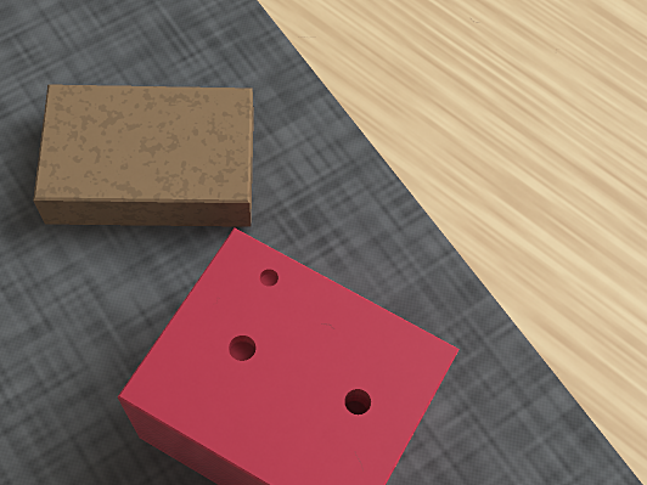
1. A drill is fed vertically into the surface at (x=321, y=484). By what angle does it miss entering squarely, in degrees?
0
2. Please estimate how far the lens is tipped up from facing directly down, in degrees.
26
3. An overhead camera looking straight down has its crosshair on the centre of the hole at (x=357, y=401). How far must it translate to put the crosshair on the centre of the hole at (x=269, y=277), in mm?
45
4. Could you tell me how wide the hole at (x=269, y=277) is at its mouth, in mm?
6
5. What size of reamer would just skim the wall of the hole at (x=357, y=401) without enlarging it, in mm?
7
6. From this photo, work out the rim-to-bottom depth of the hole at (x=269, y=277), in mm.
3
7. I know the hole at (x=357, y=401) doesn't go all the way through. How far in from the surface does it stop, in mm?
12
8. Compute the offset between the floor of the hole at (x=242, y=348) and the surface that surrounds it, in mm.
6
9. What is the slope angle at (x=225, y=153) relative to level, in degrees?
0
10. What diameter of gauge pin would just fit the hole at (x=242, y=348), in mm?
8
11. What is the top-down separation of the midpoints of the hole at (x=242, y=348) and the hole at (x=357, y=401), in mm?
36
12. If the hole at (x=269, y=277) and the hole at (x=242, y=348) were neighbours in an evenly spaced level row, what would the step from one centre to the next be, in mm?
23
